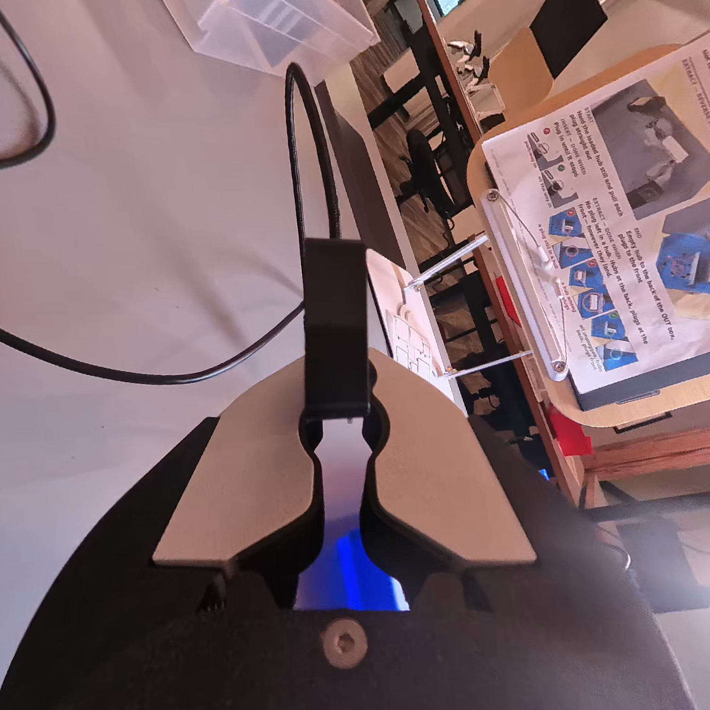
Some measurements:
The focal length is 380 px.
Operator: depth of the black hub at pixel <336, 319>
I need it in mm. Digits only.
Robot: 71
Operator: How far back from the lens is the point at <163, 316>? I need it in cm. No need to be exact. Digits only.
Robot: 21
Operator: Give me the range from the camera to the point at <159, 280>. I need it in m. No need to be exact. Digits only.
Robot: 0.22
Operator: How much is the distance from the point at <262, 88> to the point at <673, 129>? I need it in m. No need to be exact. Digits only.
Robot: 0.41
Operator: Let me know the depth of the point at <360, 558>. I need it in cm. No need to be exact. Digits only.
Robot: 23
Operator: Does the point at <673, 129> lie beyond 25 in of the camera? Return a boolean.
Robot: False
